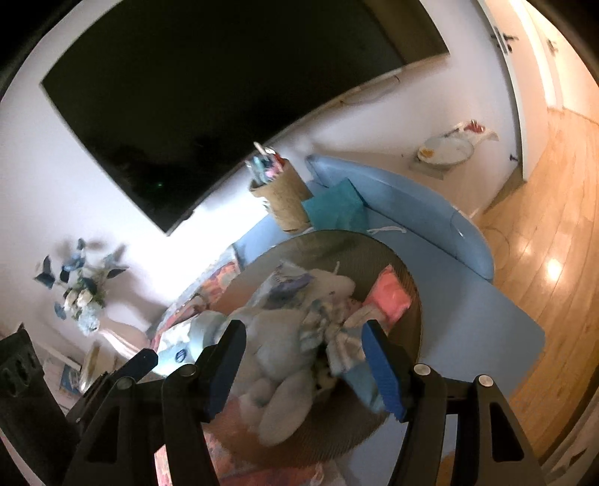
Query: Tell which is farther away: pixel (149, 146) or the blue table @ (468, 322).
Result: pixel (149, 146)
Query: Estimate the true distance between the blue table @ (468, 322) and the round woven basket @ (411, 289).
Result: approximately 8.9 centimetres
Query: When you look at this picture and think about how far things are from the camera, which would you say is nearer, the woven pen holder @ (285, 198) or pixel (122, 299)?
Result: the woven pen holder @ (285, 198)
